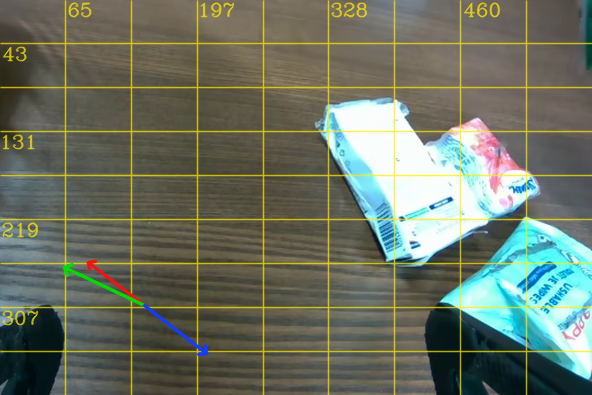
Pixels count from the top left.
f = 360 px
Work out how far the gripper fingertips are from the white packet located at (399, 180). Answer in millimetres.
179
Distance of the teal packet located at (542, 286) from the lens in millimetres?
191
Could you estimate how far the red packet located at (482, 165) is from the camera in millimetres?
256
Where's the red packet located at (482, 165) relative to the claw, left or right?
right
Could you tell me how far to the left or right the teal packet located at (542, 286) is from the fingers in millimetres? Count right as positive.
+161
